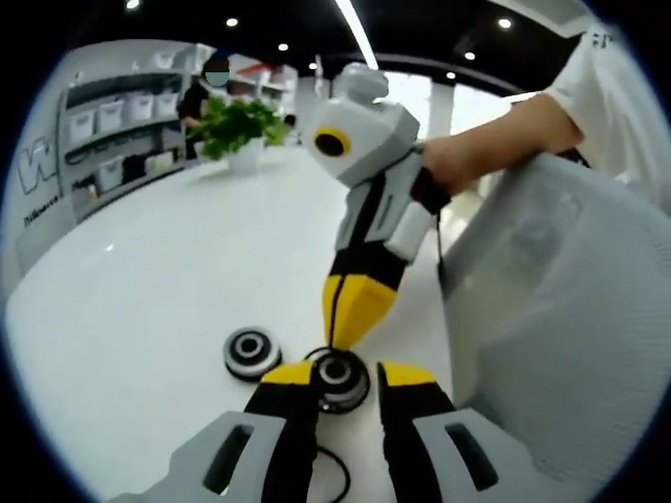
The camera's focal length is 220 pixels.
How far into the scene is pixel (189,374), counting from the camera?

approx. 12.5 centimeters

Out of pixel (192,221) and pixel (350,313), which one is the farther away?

pixel (192,221)

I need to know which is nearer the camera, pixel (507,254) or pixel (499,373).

pixel (499,373)

